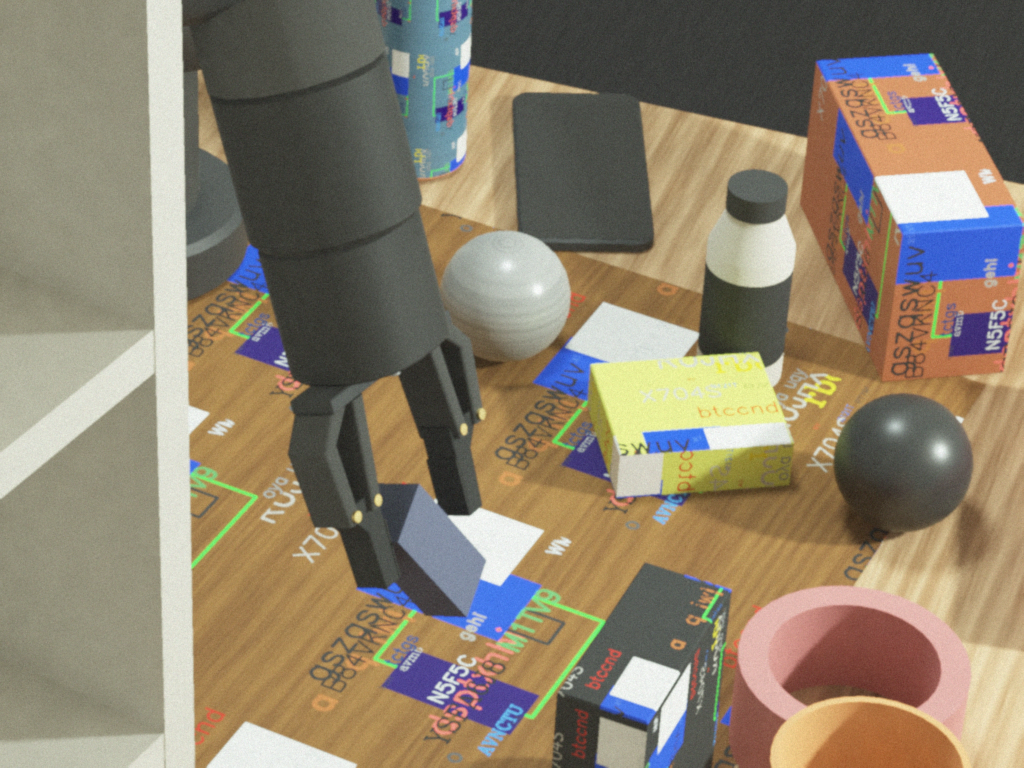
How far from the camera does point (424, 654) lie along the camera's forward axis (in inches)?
59.08

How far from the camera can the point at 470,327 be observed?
5.409 feet

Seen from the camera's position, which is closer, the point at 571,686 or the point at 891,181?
the point at 571,686

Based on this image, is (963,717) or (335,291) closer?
(335,291)

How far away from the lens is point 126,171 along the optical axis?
1033mm

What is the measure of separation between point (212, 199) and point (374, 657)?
0.333 meters

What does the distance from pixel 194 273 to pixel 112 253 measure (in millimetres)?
646

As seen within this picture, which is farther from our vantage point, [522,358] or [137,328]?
[522,358]

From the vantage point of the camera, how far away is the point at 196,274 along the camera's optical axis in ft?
5.584

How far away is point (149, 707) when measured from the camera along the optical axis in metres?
1.166

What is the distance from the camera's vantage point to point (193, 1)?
120.7 centimetres

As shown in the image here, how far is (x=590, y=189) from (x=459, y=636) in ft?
1.216

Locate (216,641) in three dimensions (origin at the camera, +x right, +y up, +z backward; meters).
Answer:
(-0.135, -0.117, -1.501)

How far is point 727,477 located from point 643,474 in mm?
43

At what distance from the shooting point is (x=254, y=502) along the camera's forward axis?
158.3 centimetres

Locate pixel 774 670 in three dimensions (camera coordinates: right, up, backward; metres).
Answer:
(0.117, -0.128, -1.469)

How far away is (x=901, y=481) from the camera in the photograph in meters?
1.544
